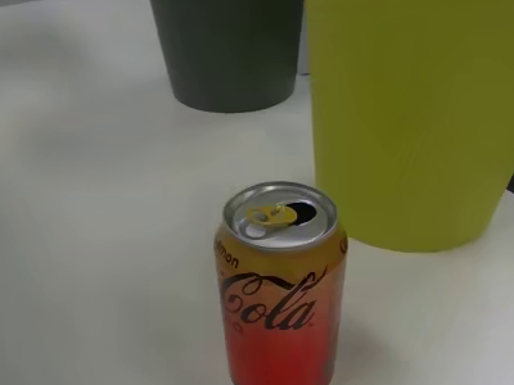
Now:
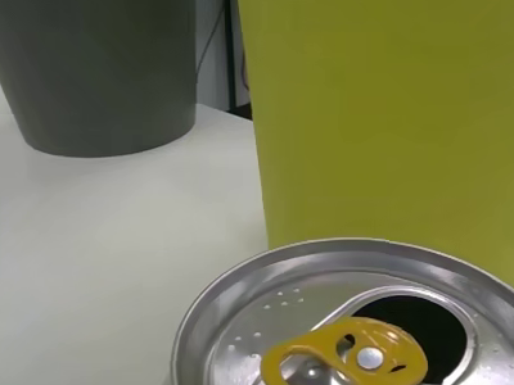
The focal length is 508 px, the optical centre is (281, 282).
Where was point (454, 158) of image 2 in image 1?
[410, 148]
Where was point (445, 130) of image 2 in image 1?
[403, 132]
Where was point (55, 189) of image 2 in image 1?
[190, 133]
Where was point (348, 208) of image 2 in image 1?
[354, 170]
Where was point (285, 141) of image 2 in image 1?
[324, 126]
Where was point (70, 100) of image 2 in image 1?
[207, 72]
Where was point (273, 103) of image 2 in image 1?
[319, 102]
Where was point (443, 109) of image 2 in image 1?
[402, 121]
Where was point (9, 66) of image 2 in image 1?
[171, 44]
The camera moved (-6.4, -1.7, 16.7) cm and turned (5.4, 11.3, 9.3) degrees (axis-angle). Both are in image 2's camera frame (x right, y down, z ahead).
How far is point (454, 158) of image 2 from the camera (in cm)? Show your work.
In image 1: (410, 148)
Lens distortion: small
Corrected for the turn = (410, 148) rotated by (-5.4, -11.3, -9.3) degrees = (288, 191)
Disparity in x = 288 - 454 = -166 px
Pixels from centre = 288 - 281 = 7 px
Depth = (focal length * move right - pixels from centre * move ahead) / disparity = (508 * (-6.4) - 7 * 16.7) / (-166) = (-3251.2 - 116.9) / (-166) = -3368.1 / (-166) = 20.3 cm
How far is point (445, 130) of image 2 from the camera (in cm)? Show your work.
In image 1: (403, 132)
Lens distortion: small
Corrected for the turn = (403, 132) rotated by (-5.4, -11.3, -9.3) degrees = (279, 177)
Disparity in x = 279 - 445 = -166 px
Pixels from centre = 279 - 281 = -2 px
Depth = (focal length * move right - pixels from centre * move ahead) / disparity = (508 * (-6.4) - (-2) * 16.7) / (-166) = (-3251.2 - (-33.4)) / (-166) = -3217.8 / (-166) = 19.4 cm
